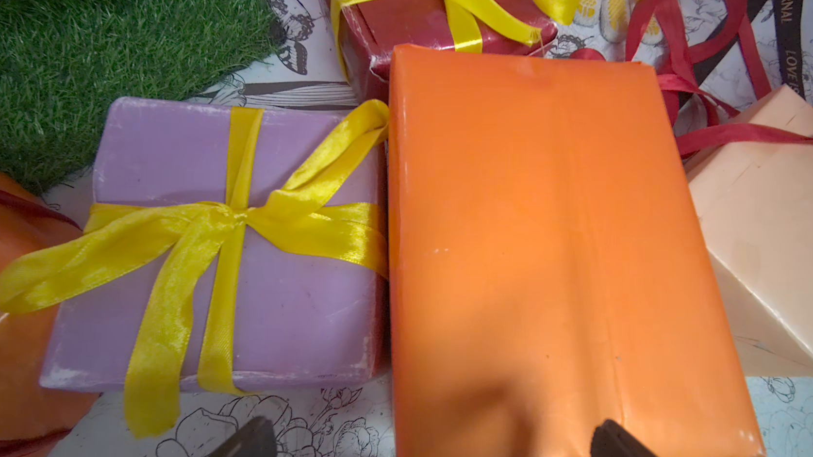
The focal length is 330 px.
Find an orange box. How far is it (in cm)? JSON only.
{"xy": [559, 316], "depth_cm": 12.6}
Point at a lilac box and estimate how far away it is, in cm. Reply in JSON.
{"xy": [310, 301], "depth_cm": 14.7}
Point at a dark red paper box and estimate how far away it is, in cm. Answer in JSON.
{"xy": [407, 19], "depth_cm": 20.1}
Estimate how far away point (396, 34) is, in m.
0.20
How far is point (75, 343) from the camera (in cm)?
12.9
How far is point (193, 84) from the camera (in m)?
0.24
